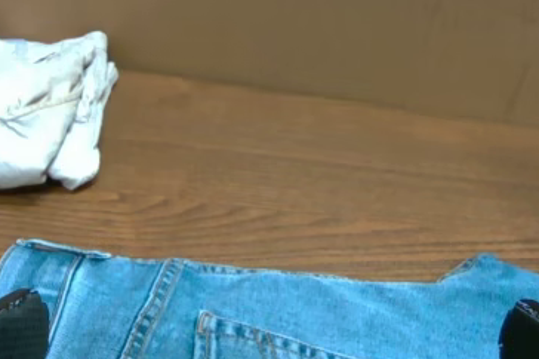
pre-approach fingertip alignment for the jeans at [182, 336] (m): left by 0.054; down by 0.141
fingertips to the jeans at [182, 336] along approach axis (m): 0.124
